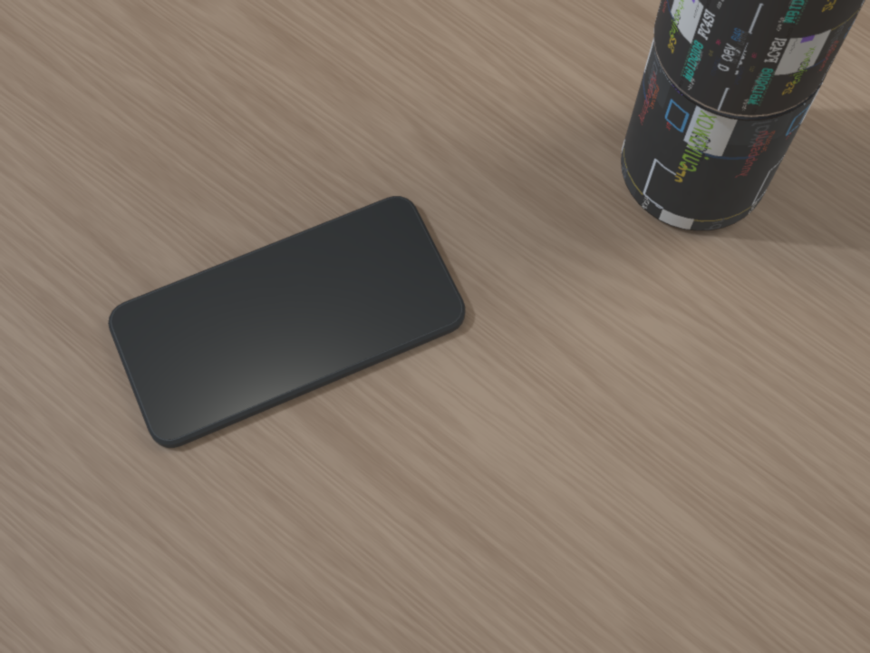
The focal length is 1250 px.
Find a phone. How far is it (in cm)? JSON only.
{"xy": [284, 320], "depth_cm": 58.6}
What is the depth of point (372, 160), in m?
0.629
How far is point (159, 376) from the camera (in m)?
0.575
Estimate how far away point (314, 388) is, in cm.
57.9
